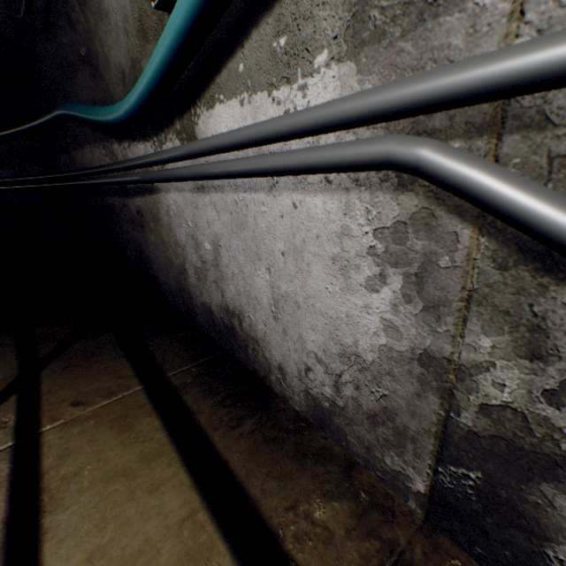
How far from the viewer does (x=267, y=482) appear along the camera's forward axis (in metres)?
1.00

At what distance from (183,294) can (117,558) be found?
1.49 metres

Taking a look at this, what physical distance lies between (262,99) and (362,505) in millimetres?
1376

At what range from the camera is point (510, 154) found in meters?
0.50

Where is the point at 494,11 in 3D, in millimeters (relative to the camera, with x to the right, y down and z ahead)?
(347, -444, 464)

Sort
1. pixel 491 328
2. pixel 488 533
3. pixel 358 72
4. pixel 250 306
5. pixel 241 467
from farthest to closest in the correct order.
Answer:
pixel 250 306
pixel 241 467
pixel 488 533
pixel 358 72
pixel 491 328

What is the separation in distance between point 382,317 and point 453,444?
14.4 inches

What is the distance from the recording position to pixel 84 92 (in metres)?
2.24

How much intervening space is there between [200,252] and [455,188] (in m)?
1.45

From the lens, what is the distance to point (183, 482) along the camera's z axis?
1019mm

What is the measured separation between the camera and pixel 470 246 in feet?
1.92

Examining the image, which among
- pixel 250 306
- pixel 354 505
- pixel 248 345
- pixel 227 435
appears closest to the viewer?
pixel 354 505

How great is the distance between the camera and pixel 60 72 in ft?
7.59

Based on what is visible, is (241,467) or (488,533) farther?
(241,467)

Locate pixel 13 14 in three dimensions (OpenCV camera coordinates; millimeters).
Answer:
(-2059, -2052, 2164)

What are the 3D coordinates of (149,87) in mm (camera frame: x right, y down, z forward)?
(-584, -859, 1241)

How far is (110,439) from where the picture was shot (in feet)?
3.96

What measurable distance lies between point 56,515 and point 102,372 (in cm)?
80

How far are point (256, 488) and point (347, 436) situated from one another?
37 centimetres

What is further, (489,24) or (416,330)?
(416,330)

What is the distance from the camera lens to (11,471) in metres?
1.08

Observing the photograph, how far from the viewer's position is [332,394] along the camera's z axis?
1.08 metres

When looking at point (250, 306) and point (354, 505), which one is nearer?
point (354, 505)
